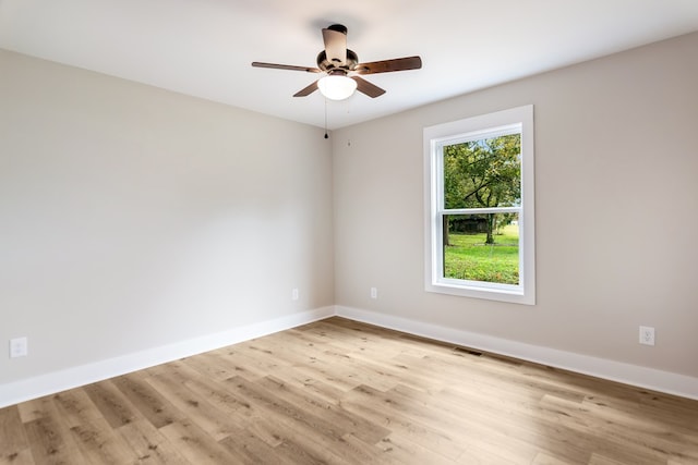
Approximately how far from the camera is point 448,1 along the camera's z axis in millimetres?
2092

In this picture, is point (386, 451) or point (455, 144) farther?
point (455, 144)

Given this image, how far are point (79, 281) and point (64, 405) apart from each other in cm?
88

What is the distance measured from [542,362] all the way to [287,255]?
2.79m

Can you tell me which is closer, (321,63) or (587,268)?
(321,63)

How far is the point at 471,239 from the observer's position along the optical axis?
3688 millimetres

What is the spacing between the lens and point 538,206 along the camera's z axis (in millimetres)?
3127

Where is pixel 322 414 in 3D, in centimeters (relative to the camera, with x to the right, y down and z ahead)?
(-17, 117, 236)

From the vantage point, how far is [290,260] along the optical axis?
4371 millimetres

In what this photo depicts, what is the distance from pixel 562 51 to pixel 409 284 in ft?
8.26

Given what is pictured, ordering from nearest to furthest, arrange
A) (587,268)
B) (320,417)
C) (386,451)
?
(386,451) → (320,417) → (587,268)

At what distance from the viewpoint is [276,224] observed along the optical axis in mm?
4223

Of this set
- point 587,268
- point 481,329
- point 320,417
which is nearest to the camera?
point 320,417

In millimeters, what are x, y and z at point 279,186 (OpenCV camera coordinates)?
(-802, -530, 4254)

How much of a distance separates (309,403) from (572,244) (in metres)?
2.37

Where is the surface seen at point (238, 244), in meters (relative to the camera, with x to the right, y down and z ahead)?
(-1.17, 0.13, 3.87)

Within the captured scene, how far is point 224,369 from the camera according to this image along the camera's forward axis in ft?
10.2

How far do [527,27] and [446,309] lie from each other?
2.54 m

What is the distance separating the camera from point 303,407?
2.45 meters

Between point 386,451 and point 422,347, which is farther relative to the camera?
point 422,347

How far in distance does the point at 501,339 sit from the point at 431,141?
206 centimetres

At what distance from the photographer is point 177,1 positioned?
205cm

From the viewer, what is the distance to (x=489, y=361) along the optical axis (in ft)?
10.5
